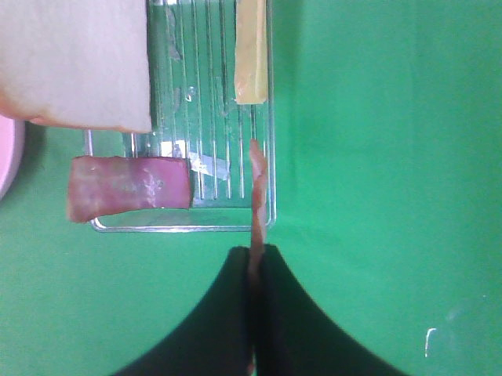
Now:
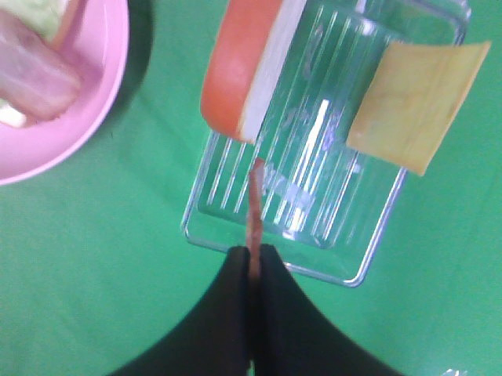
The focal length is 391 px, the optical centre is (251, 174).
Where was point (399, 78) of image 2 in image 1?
[253, 24]
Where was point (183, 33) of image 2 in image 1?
hidden
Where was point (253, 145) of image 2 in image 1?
[153, 133]
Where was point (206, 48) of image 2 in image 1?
hidden
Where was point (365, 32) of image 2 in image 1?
[213, 1]
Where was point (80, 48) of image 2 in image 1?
out of view
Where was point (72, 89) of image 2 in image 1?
out of view
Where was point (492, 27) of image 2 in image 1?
out of view
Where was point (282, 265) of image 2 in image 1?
on the gripper
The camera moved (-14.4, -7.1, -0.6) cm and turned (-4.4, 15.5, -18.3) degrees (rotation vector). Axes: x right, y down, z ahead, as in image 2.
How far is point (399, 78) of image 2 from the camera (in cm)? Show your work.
Match in image 1: (253, 24)
Lens distortion: small
Without the rotation = (253, 24) rotated by (4.4, -15.5, 18.3) degrees = (200, -23)
Parallax in x = 200 − 399 = -199 px
Pixels from centre = 200 − 251 = -51 px
Depth = (focal length × move right − pixels from centre × move ahead) / parallax = (391 × (-14.4) − (-51) × (-0.6)) / (-199) = (-5630.4 − 30.6) / (-199) = -5661 / (-199) = 28.4 cm
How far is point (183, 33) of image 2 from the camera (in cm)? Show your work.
Match in image 1: hidden, so can't triangulate
Depth by eye ≈ 27.6 cm
